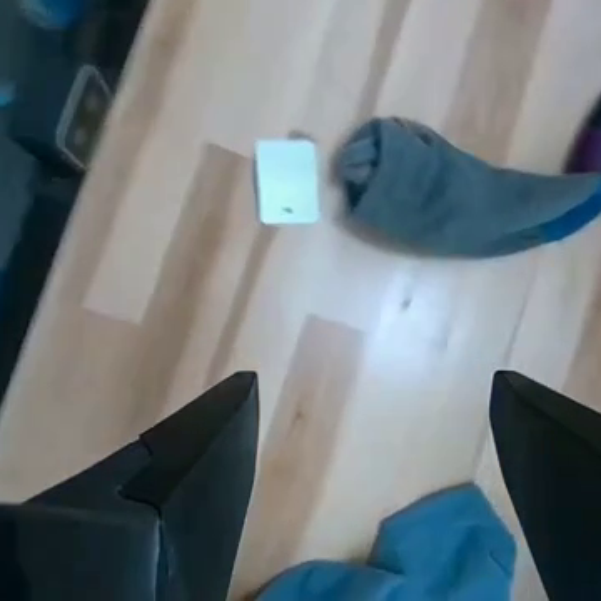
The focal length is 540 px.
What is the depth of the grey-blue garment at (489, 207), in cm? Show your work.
Actual size ≈ 15.8 cm
Edges: (335, 163), (574, 231)
Apparent size = sqrt((574 - 335)^2 + (231 - 163)^2) = 248 px
Depth = focal length * actual size / apparent size = 540 * 15.8 / 248 = 34.4 cm
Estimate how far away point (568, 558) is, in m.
0.08
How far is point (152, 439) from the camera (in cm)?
7.4
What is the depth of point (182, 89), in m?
0.31
